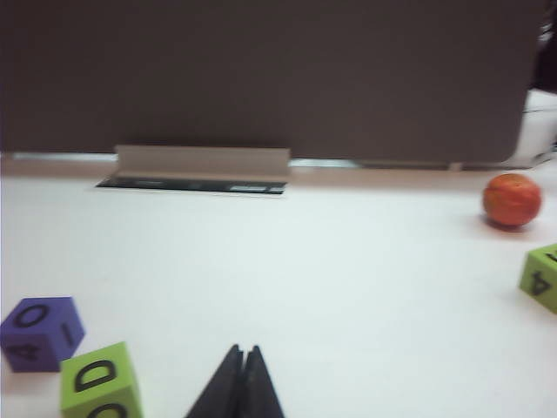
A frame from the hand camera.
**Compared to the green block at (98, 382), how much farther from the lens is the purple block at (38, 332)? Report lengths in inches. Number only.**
1.9

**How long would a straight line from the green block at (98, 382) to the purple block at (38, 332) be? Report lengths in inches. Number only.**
3.7

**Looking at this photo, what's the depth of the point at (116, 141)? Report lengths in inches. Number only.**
33.9

